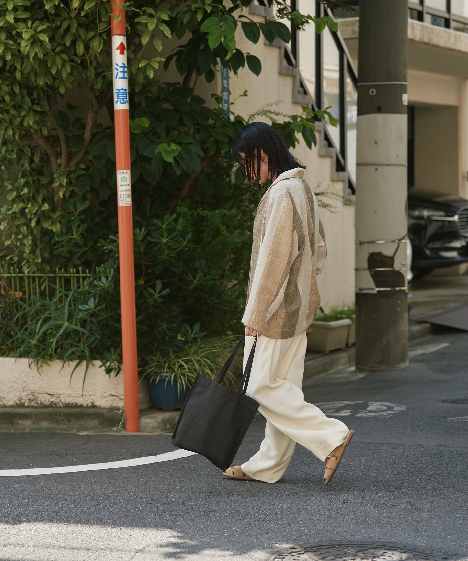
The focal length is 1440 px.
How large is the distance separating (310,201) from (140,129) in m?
3.78

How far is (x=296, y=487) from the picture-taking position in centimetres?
781

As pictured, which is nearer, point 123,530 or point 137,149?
point 123,530

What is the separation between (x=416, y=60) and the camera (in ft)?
91.6

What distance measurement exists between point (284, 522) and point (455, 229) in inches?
756

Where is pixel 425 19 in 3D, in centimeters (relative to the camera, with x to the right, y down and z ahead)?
(355, -484, 2672)

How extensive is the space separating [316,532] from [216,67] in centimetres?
659

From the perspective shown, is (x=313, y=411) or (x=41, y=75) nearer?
(x=313, y=411)

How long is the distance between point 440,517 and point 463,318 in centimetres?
1266

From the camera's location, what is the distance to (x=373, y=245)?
14.0 m

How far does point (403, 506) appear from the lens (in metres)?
7.11

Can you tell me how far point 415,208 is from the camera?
25.7 metres

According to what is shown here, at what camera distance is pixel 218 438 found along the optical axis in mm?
7308

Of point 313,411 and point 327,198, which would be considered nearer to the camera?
point 313,411

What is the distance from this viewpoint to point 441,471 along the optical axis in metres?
8.15

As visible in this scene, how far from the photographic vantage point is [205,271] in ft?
38.3

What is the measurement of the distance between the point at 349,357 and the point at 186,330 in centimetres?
468

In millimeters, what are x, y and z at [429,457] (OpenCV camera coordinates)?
(1179, 1067, 8671)

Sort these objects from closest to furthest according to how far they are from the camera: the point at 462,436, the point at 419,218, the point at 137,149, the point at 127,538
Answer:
the point at 127,538 → the point at 462,436 → the point at 137,149 → the point at 419,218

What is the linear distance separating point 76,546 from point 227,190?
6.69 meters

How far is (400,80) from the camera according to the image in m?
13.8

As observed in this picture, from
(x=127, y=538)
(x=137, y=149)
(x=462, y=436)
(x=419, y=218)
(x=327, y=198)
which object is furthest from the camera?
(x=419, y=218)

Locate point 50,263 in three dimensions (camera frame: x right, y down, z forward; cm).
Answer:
(-158, -15, 1239)
